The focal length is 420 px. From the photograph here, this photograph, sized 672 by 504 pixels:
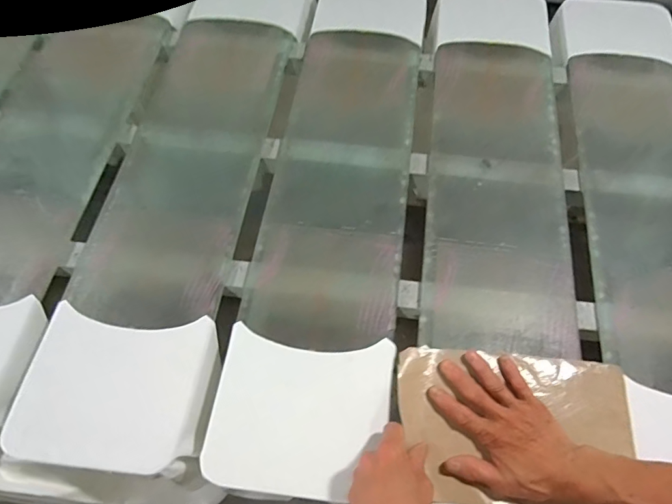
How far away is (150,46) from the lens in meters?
0.81

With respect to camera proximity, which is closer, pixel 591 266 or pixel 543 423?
pixel 543 423

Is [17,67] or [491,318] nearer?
[491,318]

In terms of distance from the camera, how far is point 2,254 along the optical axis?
60.3cm

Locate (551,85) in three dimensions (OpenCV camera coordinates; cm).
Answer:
(36.9, -28.2, 71.3)

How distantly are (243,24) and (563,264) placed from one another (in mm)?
705

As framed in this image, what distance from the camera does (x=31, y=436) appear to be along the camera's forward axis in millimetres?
472

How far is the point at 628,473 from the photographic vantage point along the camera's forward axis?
0.34 m

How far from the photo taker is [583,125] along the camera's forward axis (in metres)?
0.66

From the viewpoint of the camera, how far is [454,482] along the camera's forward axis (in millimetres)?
428

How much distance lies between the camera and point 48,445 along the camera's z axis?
18.29 inches

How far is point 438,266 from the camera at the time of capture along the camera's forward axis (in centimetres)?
55.9

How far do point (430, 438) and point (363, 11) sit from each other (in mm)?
779

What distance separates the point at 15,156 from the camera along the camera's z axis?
68.8 cm

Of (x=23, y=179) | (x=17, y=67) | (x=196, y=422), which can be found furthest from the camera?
(x=17, y=67)

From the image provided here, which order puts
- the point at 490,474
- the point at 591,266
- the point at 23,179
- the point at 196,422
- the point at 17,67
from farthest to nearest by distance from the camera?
the point at 17,67
the point at 23,179
the point at 591,266
the point at 196,422
the point at 490,474

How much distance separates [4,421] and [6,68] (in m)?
0.63

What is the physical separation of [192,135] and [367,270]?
1.207ft

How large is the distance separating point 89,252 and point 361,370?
40.4 cm

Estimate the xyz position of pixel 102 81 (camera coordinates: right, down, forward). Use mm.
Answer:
(-393, -287, 767)

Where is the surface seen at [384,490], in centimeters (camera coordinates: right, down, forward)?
(4.5, 21.6, 36.5)

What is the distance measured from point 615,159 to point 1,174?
925mm

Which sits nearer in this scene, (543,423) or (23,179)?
(543,423)
